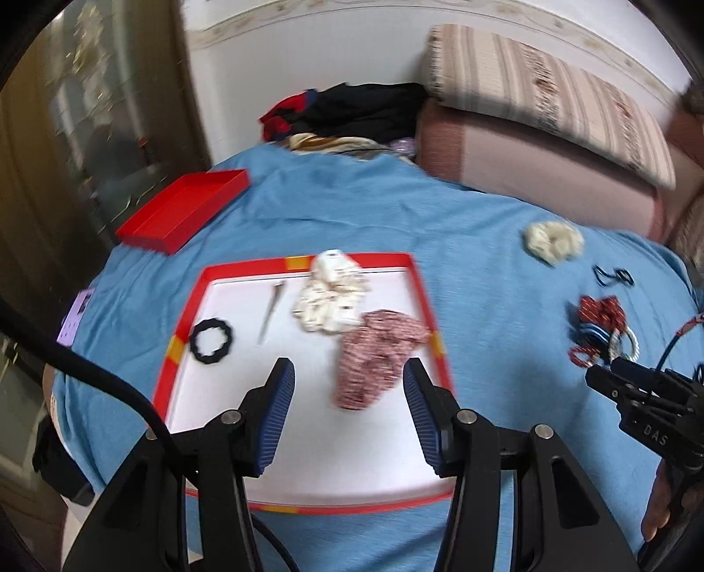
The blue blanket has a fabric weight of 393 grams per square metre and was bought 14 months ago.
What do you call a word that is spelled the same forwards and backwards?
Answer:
A word that is spelled the same forwards and backwards is called a palindrome.
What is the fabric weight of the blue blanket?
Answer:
The blue blanket has a fabric weight of 393 grams per square metre.
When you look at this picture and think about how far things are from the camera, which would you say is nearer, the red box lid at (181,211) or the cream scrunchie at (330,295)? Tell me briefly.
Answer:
Closer: the cream scrunchie
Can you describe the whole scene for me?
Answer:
A bed or similar soft surface is covered with a blue cloth, with a few hair ties and other small items set out on it, some of them on a flat board. Dark gripper jaws reach in from the bottom, and a second gripper device is held at the right. Cushions and a pile of clothes sit at the back near a pale wall.
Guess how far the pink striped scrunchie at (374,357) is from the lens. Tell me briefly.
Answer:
The pink striped scrunchie at (374,357) sits about 20.9 centimetres away.
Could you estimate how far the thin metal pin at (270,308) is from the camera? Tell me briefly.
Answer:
Estimated at 29.2 centimetres.
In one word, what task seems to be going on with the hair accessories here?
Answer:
Sorting
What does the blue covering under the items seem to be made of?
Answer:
Soft fabric
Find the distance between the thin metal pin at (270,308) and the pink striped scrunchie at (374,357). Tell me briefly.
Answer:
They're about 14.0 centimetres apart.
